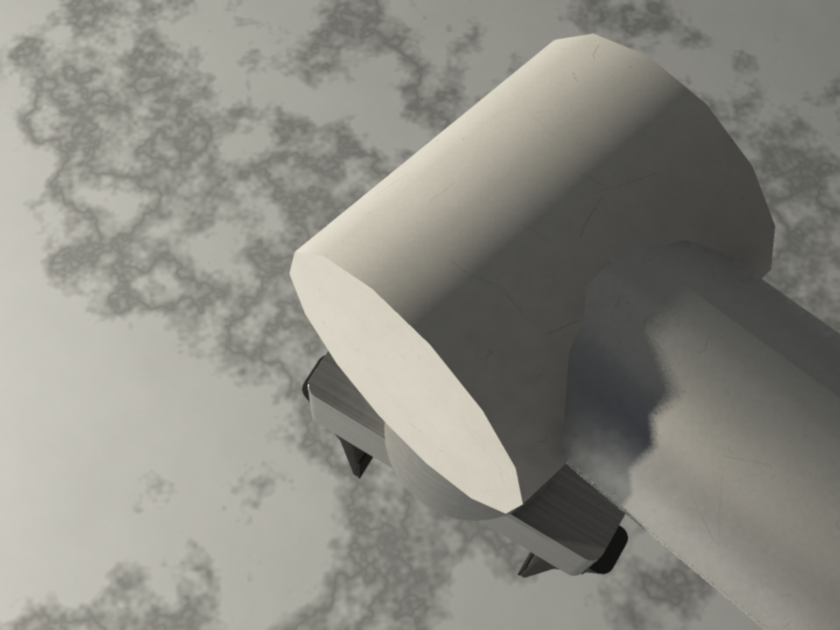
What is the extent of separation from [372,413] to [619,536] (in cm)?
8.5

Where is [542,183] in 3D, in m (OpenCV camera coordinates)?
(0.020, -0.021, 0.228)

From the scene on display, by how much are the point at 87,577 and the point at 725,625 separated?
0.32m

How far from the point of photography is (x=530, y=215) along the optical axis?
225 mm

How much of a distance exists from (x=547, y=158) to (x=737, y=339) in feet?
0.14

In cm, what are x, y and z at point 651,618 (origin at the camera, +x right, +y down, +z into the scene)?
(11.5, 15.1, 70.1)

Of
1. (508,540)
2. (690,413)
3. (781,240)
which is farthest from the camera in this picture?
(781,240)

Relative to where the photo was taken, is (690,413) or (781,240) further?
(781,240)

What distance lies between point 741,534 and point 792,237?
606 millimetres

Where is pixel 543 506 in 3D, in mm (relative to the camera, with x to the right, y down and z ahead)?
(33, 50, 371)

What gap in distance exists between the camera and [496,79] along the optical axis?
83.4 cm

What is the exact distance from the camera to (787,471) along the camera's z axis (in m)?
0.21

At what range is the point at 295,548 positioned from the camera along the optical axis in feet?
2.35

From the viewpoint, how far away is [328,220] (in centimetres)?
79.5

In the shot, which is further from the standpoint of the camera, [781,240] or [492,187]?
[781,240]

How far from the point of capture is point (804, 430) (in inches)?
8.19

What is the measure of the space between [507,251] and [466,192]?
0.042 ft

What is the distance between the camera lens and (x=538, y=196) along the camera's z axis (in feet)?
0.74

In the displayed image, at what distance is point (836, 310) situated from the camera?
30.36 inches

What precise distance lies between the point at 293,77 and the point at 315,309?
59.9 cm

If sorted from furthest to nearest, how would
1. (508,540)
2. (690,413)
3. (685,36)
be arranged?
1. (685,36)
2. (508,540)
3. (690,413)

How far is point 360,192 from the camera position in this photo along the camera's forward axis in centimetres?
80.2
